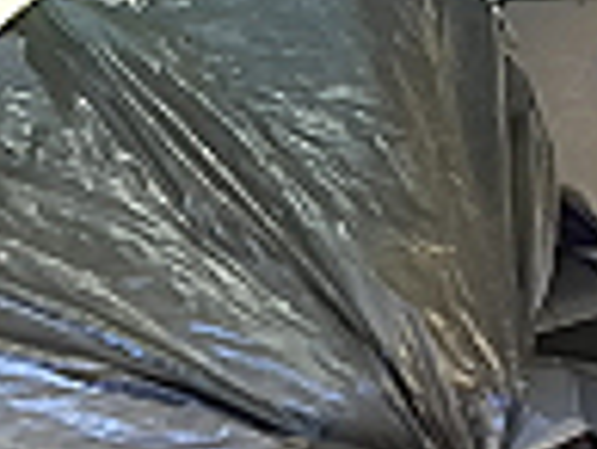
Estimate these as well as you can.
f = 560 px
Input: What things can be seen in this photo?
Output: A shiny, dark, crinkled plastic sheet or bag, a plain greyish-beige surface, and some dark shapes at the right edge.
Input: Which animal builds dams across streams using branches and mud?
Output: A beaver
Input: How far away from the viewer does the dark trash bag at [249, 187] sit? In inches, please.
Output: Approximately 5.9 inches.
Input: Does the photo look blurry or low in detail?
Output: Yes, the photo looks blurry and lacks fine detail.
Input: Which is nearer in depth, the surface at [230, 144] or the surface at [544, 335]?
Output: The surface at [230, 144].
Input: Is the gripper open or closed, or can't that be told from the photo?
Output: Can't be told
